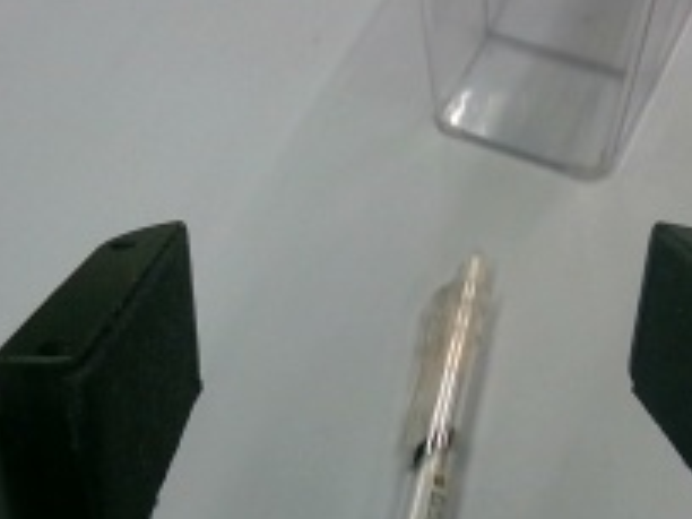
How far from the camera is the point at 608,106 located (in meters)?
0.24

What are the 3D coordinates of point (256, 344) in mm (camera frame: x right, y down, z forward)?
(-27, 26, 222)

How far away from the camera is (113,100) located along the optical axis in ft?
0.93

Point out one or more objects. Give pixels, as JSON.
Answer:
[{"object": "clear-barrelled pen", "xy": [435, 446]}]

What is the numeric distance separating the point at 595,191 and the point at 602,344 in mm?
50

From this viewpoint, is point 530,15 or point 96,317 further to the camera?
point 530,15

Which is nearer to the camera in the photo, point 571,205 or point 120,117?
point 571,205

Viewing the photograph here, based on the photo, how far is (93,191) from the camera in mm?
263

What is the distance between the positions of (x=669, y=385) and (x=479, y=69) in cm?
17.6

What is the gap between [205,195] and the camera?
25.3cm

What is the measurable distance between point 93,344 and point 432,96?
187 mm

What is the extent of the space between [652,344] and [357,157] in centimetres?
15.8

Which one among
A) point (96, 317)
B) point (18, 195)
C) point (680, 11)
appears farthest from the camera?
point (18, 195)

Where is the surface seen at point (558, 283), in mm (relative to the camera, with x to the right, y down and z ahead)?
(62, 7, 213)

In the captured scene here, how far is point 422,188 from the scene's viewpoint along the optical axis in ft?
0.78

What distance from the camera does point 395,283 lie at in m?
0.22

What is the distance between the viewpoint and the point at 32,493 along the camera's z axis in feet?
0.24

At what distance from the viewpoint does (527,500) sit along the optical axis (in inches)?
7.30
